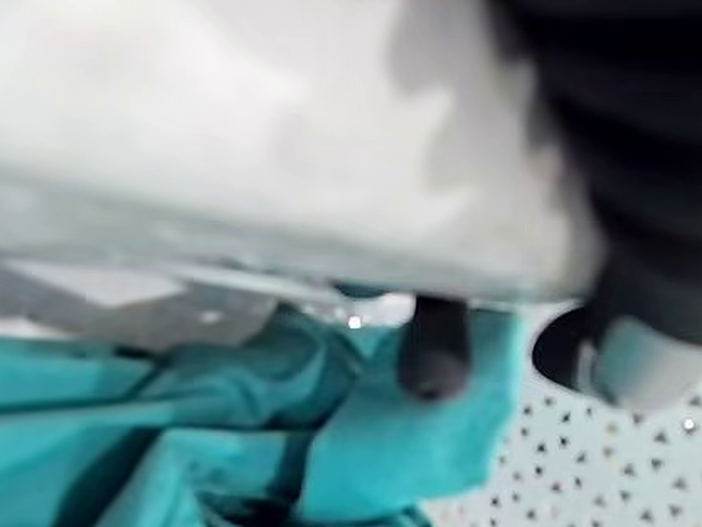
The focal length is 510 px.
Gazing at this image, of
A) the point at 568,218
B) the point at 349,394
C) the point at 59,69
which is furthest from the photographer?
the point at 349,394

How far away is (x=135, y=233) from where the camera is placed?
0.233 ft

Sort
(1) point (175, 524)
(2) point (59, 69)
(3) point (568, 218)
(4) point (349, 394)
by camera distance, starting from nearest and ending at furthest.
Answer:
1. (2) point (59, 69)
2. (3) point (568, 218)
3. (1) point (175, 524)
4. (4) point (349, 394)

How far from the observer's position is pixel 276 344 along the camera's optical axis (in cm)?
13.7

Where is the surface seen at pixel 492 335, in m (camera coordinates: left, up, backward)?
(-0.037, -0.019, -0.127)

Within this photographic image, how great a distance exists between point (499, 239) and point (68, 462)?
9.6 centimetres

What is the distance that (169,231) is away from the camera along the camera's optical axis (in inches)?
2.65

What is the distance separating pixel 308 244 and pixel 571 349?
0.062 metres

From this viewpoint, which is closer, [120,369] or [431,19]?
[431,19]

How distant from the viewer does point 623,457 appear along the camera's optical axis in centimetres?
18.7

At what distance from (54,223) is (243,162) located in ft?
0.098

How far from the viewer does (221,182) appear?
5.6cm

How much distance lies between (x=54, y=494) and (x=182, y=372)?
0.034 m

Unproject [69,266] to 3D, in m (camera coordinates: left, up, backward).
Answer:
(0.056, -0.001, -0.113)

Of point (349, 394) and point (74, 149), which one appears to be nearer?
point (74, 149)

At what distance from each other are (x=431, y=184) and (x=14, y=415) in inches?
3.64

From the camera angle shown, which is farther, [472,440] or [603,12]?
[472,440]

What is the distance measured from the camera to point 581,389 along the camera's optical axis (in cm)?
10.1

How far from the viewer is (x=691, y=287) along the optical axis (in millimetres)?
60

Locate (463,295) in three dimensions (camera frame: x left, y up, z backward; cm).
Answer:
(-2.1, -0.6, -9.2)

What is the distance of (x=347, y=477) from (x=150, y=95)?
0.103m

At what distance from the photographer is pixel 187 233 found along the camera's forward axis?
0.067 metres

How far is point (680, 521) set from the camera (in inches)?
6.72
